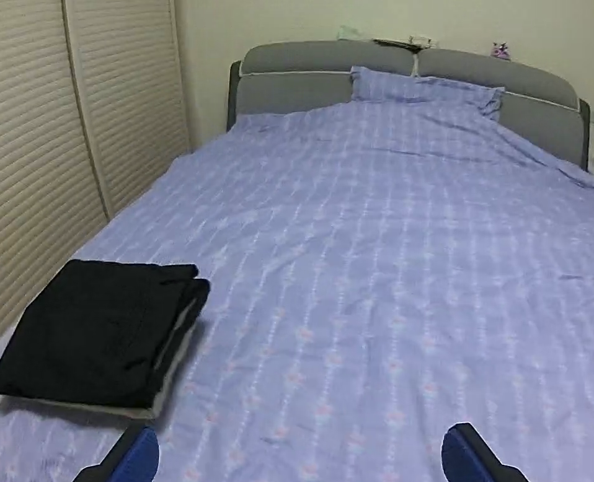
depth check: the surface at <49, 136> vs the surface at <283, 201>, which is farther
surface at <49, 136>
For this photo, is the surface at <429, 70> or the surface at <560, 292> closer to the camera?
surface at <560, 292>
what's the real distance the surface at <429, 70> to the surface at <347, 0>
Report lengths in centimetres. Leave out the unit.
60.1
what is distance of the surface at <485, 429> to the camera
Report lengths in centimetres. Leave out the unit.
41.6
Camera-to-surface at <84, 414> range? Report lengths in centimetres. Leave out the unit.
46.8
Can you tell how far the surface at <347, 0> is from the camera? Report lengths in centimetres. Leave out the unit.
177.9
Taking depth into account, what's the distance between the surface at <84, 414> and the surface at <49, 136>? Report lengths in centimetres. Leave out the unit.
128.9
